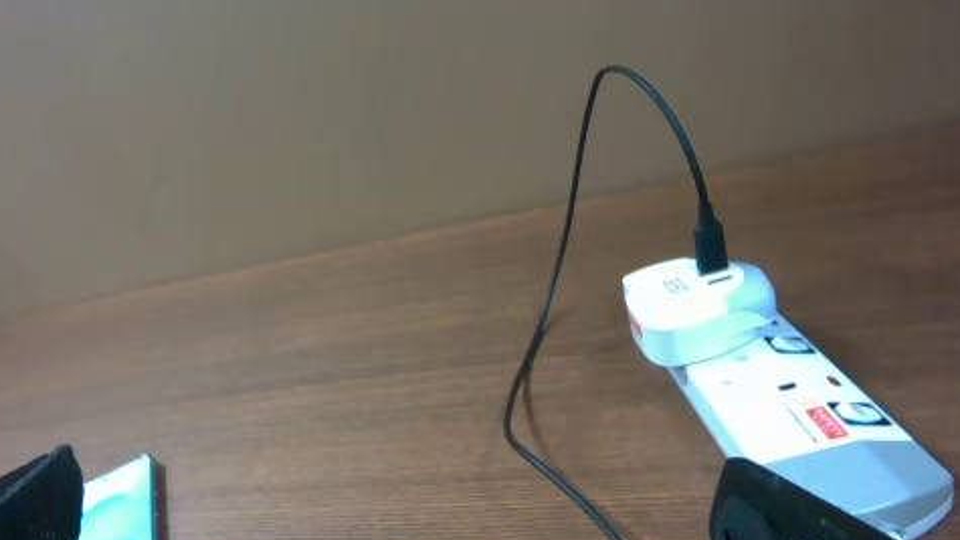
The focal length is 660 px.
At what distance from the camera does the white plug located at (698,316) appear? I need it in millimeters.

Its depth is about 320 mm.

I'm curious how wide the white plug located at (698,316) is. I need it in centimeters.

Best guess: 6.9 cm.

